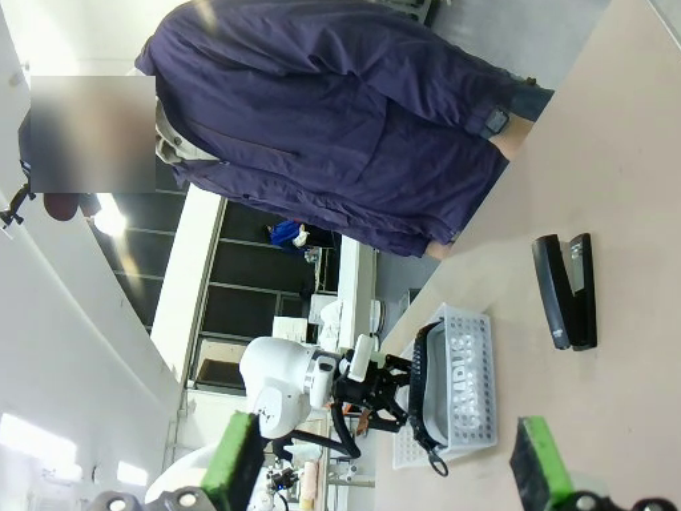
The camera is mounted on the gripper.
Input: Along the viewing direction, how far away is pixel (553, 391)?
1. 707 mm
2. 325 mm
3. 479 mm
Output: 3. 479 mm
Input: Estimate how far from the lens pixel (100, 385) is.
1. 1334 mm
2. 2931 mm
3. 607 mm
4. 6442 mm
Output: 2. 2931 mm
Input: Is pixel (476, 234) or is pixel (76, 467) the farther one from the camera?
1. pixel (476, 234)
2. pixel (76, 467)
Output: 2. pixel (76, 467)
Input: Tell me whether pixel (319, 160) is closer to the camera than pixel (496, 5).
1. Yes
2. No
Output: 1. Yes
